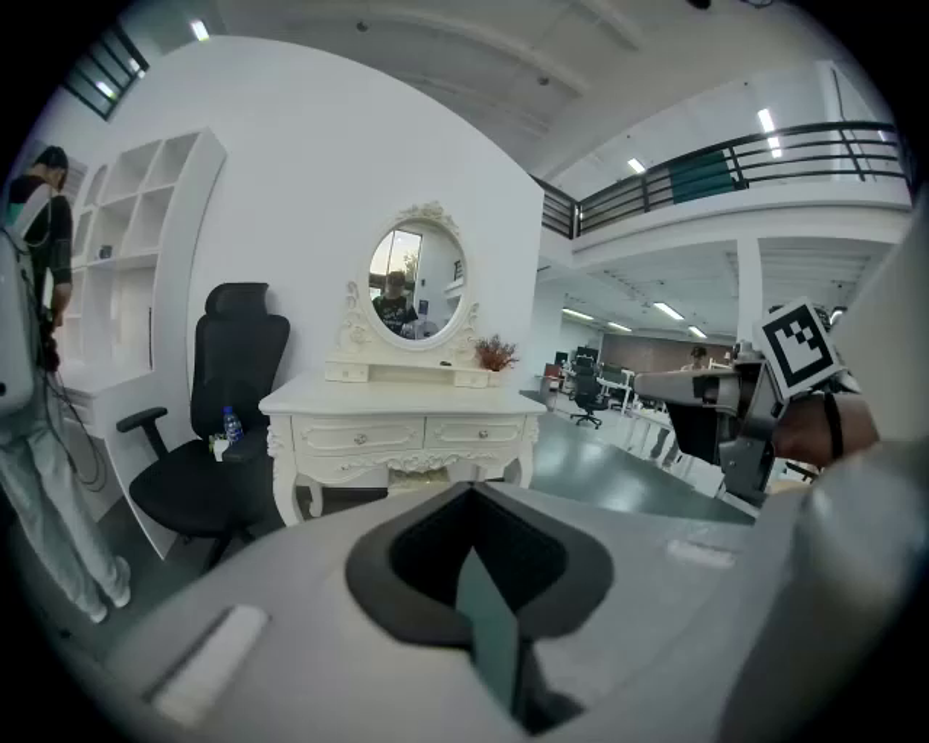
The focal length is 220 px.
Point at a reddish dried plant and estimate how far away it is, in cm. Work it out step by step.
Pixel: (495, 354)
Edge pixels: (479, 358), (516, 346)
Size in the image = sqrt((516 - 479)**2 + (358 - 346)**2) = 39 px
True size ~ 20.8 cm
Distance = focal length * true size / size in the image = 220 * 20.8 / 39 = 117.3 cm
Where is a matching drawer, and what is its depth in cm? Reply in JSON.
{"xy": [443, 431], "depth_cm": 70.3}
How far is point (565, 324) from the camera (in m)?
4.902
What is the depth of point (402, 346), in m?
0.964
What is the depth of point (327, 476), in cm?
55.5
